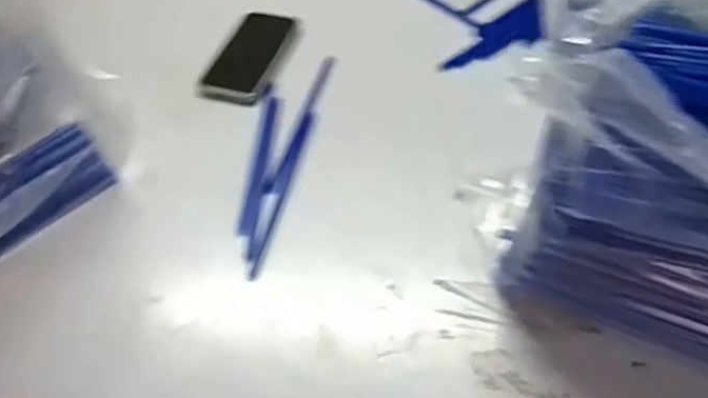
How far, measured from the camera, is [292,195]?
0.634m

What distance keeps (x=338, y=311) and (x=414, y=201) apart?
0.142 meters

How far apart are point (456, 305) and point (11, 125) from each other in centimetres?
45.7

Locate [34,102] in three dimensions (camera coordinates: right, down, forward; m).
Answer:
(-0.335, -0.101, 0.642)

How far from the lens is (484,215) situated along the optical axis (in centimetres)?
62.5

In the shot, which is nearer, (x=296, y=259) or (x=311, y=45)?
(x=296, y=259)

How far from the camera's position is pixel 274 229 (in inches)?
23.89

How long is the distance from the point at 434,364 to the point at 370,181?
19.4 centimetres

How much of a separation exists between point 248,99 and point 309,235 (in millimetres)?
201

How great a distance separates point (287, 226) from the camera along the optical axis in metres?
0.612

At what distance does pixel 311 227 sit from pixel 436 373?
17.5cm

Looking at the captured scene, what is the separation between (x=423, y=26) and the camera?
0.813 m

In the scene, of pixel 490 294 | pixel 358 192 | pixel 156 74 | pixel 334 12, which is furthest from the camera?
pixel 334 12

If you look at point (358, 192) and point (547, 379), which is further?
point (358, 192)

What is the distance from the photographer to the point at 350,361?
0.523m

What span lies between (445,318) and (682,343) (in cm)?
16.9

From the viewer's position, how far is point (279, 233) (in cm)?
60.5

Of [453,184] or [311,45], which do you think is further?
[311,45]

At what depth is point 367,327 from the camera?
1.784 feet

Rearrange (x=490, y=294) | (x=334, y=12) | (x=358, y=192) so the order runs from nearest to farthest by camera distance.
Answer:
(x=490, y=294) < (x=358, y=192) < (x=334, y=12)

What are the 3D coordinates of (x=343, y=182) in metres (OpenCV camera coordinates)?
(-0.013, -0.017, 0.642)

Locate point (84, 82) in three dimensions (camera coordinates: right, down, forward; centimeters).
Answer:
(-29.9, -12.9, 68.6)

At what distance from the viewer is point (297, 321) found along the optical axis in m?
0.545
